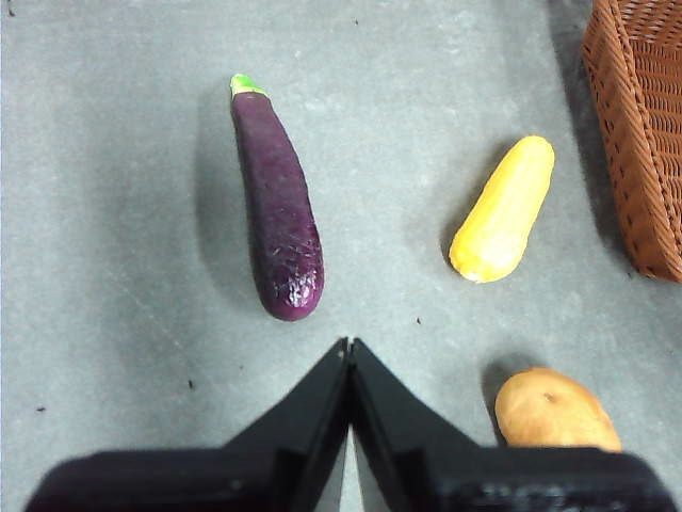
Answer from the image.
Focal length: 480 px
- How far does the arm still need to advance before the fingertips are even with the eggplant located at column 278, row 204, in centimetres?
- around 16.2cm
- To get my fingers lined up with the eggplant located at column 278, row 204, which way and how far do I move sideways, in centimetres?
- 4.1cm to the left
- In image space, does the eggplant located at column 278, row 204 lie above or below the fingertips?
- above
